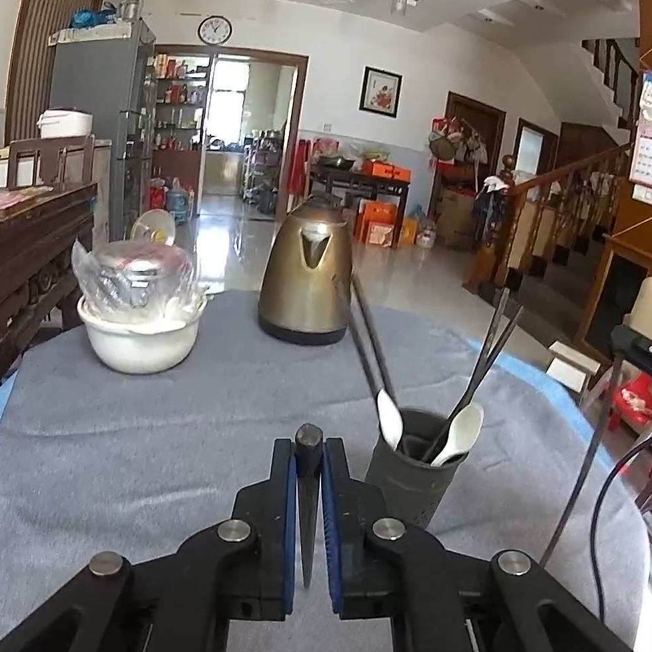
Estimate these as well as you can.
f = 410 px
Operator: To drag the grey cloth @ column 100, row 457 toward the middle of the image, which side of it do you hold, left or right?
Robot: right
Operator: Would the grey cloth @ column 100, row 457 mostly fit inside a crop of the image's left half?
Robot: yes
